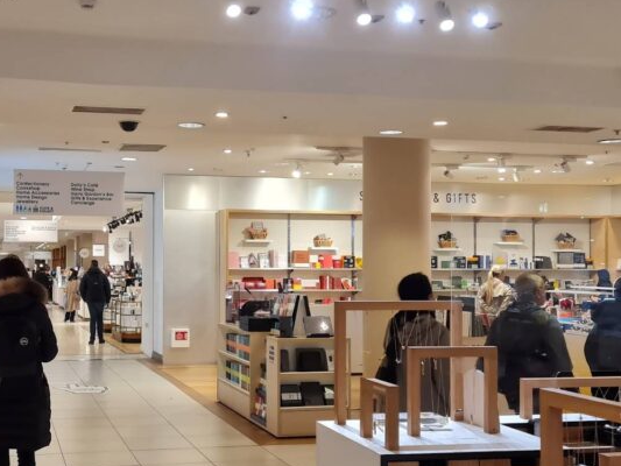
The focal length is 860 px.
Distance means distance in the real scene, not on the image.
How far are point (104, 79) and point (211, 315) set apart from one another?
25.3ft

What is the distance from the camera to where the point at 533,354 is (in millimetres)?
5763

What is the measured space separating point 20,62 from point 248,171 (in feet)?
24.2

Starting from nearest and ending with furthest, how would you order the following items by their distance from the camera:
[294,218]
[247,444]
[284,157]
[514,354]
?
[514,354] → [247,444] → [284,157] → [294,218]

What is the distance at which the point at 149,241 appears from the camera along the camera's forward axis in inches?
535

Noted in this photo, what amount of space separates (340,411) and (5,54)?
309 cm

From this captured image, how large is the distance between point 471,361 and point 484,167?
27.3 feet

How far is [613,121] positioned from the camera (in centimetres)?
740

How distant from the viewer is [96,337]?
52.9ft

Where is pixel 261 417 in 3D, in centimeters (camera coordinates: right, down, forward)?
(-45, 170, 794)

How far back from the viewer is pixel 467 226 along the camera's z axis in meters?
14.0

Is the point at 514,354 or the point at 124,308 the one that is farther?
the point at 124,308

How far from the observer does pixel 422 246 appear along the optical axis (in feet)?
28.0

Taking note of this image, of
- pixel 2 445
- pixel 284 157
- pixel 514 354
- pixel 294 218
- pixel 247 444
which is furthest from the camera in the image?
pixel 294 218

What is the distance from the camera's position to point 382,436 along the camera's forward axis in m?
3.73

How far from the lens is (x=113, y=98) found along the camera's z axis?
5.96 metres

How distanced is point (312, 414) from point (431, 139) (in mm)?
2887

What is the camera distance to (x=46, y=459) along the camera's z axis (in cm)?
644

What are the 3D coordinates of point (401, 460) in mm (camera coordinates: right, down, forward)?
(352, 895, 3449)

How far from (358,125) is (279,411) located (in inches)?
101

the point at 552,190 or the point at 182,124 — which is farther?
the point at 552,190

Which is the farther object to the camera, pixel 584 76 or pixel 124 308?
pixel 124 308

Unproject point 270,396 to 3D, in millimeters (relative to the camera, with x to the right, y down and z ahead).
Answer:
(-355, 1453, 7669)
